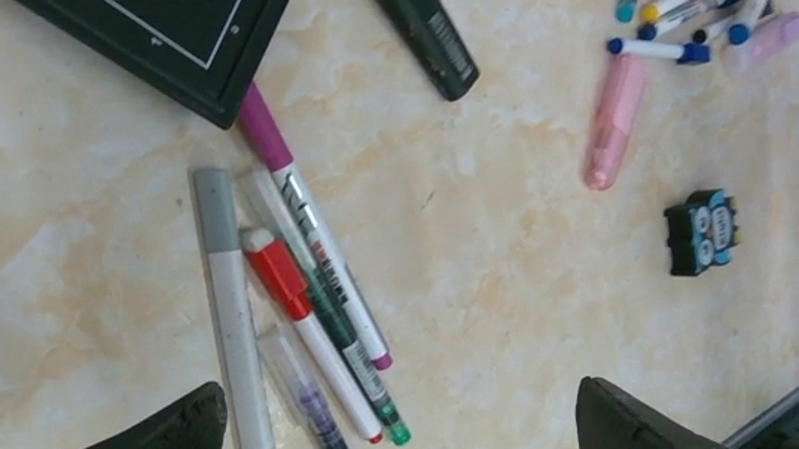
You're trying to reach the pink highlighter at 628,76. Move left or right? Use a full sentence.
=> From the hand's current position, the pink highlighter at 628,76 is to the right.
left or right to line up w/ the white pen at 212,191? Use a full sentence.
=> Relative to the end effector, the white pen at 212,191 falls on the left.
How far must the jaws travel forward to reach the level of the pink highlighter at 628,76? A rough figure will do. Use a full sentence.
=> The forward offset of the pink highlighter at 628,76 from the gripper's fingertips along the gripper's pointing direction is 11 inches.
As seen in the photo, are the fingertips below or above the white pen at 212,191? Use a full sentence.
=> In the photo, the fingertips are below the white pen at 212,191.
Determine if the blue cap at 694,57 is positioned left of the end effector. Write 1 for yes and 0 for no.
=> 0
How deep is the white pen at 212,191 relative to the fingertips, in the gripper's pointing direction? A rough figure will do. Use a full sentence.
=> Along the gripper's pointing direction, the white pen at 212,191 lies ahead of the fingertips by 4 inches.
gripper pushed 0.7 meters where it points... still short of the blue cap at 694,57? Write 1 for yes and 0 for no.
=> 0
